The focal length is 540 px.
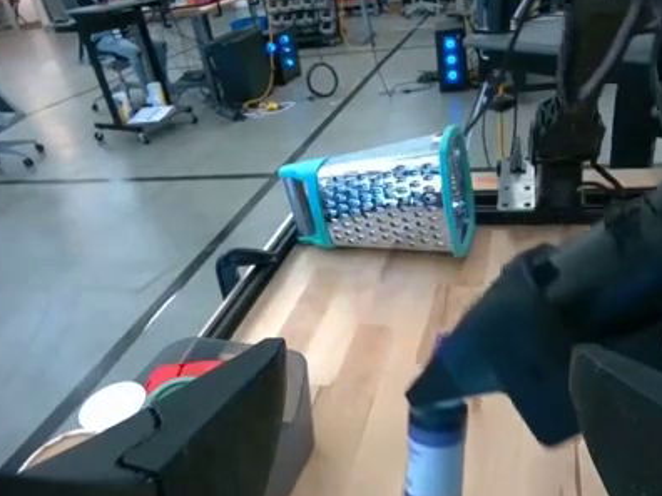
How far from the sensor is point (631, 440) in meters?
0.080

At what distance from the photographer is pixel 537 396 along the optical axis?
0.643 feet

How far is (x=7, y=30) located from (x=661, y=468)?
7261 mm

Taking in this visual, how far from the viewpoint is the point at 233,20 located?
4856 millimetres

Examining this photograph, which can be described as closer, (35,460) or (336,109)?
(35,460)

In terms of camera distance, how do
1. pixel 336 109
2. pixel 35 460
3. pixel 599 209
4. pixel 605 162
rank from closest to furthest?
pixel 35 460, pixel 599 209, pixel 605 162, pixel 336 109

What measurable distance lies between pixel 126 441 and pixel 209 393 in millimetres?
16

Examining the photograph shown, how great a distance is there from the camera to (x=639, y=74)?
86.3cm

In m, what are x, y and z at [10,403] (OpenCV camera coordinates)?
(-1.098, 0.539, 1.942)

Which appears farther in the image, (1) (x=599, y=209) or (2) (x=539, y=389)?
(1) (x=599, y=209)

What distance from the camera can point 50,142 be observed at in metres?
4.648

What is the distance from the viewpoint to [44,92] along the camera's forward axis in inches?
220.19

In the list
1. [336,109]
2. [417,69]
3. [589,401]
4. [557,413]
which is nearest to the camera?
[589,401]

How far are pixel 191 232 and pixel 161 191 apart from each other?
0.703 metres

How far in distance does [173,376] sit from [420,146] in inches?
14.74

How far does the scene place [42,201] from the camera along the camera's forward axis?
357.7cm

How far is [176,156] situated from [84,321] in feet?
6.148

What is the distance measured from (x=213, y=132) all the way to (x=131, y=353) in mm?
2554

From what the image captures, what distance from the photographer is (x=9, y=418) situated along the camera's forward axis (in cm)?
187.5

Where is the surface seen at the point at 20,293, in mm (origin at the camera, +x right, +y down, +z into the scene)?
(-1414, 211, 2604)

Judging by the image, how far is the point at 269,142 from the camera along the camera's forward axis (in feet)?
12.784

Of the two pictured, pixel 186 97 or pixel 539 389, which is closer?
pixel 539 389

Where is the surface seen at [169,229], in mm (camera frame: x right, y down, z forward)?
(-836, -93, 2932)
